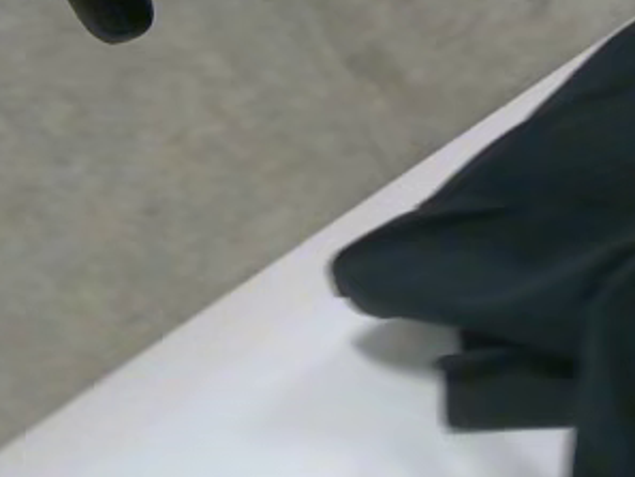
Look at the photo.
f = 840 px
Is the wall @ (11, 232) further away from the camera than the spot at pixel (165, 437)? yes
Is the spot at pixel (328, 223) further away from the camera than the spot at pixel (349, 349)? yes
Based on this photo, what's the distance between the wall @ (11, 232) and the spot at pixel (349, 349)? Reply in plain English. Just about 33.2 cm.
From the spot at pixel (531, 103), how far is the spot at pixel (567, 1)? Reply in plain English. It comes to 12.0 cm.
